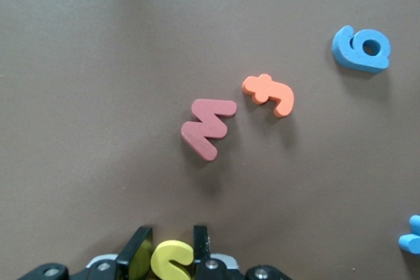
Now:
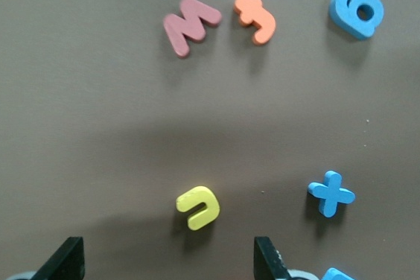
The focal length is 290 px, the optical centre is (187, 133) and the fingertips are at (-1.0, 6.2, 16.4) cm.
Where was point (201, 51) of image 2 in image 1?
[228, 145]
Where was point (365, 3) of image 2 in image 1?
[367, 39]
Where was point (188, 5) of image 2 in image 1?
[200, 107]
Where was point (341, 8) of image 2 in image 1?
[347, 52]
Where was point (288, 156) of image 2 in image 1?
[361, 218]
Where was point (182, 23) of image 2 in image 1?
[201, 127]
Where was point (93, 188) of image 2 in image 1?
out of view
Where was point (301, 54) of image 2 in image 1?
[327, 109]
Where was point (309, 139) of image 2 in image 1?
[374, 191]
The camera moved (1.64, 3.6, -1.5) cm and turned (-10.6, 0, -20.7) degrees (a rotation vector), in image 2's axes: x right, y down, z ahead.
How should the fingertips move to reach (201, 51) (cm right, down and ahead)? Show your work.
Match in image 1: (228, 145)
Lens distortion: small
Corrected for the turn = (228, 145) rotated by (10.6, 0, 20.7) degrees = (231, 106)
Parallax in y = 106 - 51 = 55 px
Pixels from centre = 106 - 133 = -27 px
Depth = (focal length * move down - pixels from centre * move ahead) / parallax = (290 * 3.6 - (-27) * (-1.5)) / 55 = (1044 - 40.5) / 55 = 1003.5 / 55 = 18.2 cm
Right of the camera = (x - centre x) * depth / focal length = (201 - 187) * 18.2 / 290 = 0.9 cm
Down from the camera = (y - centre y) * depth / focal length = (51 - 133) * 18.2 / 290 = -5.1 cm
From the fingertips = (right, down, depth) - fingertips = (0.9, -5.1, 18.2) - (-1.0, 6.2, 16.4) = (1.9, -11.3, 1.8) cm
Between the fingers? no
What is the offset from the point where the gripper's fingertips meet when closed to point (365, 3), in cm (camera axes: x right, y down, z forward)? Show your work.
Match in image 1: (367, 39)
Lens distortion: small
Corrected for the turn = (367, 39) rotated by (10.6, 0, 20.7) degrees = (410, 53)
Parallax in y = 53 - 3 = 50 px
Pixels from centre = 53 - 133 = -80 px
Depth = (focal length * move down - pixels from centre * move ahead) / parallax = (290 * 3.6 - (-80) * (-1.5)) / 50 = (1044 - 120) / 50 = 924 / 50 = 18.5 cm
Right of the camera: about 11.5 cm
Down from the camera: about -8.4 cm
From the fingertips = (right, down, depth) - fingertips = (11.5, -8.4, 18.5) - (-1.0, 6.2, 16.4) = (12.5, -14.6, 2.1) cm
Between the fingers? no
